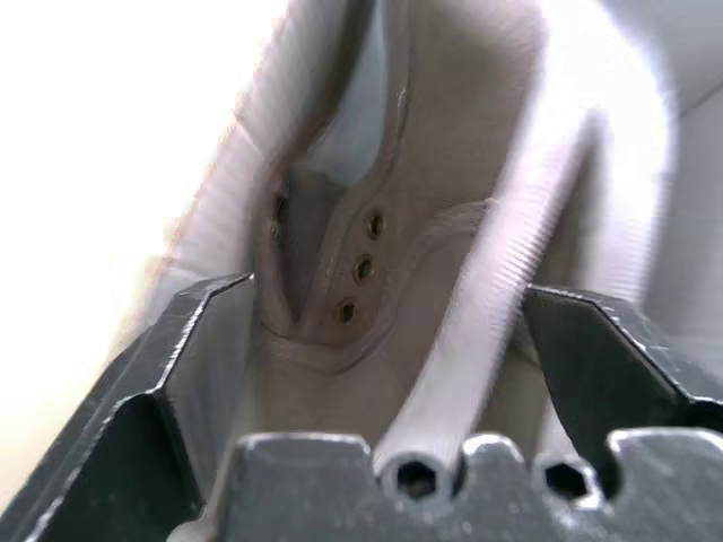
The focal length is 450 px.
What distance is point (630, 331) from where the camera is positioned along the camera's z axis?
7.0 centimetres

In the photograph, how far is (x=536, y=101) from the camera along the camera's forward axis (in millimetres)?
95

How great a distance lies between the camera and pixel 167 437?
0.206ft

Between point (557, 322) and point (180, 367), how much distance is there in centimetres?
6.8

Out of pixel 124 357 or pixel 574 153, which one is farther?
pixel 574 153

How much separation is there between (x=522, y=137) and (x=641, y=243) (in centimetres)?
3.4

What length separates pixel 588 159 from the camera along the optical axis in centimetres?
9.6

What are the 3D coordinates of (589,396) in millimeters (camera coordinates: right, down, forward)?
(41, 23, 78)

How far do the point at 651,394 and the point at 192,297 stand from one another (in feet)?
0.24

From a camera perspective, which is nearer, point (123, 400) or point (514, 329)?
point (123, 400)

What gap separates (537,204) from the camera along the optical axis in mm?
92

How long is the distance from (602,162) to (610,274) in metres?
0.02

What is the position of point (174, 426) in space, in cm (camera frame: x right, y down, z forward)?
(-2.5, 2.2, 6.2)

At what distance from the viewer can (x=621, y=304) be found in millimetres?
77

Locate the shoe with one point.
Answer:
(373, 169)

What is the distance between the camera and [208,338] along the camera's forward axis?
7.5 cm

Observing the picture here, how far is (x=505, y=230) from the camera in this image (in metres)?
0.09
